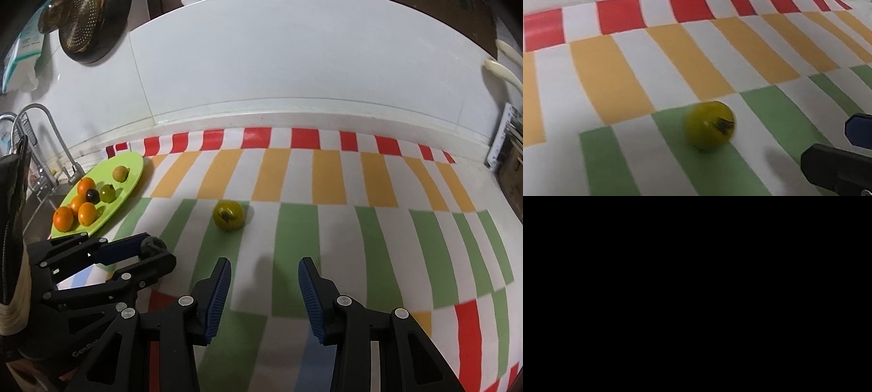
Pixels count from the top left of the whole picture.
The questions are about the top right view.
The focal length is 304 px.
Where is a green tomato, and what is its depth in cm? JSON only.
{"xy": [709, 125], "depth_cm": 16.3}
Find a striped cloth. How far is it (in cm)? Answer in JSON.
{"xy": [610, 75], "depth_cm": 22.1}
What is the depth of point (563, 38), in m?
0.255
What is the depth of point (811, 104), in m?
0.214
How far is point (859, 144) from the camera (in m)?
0.142
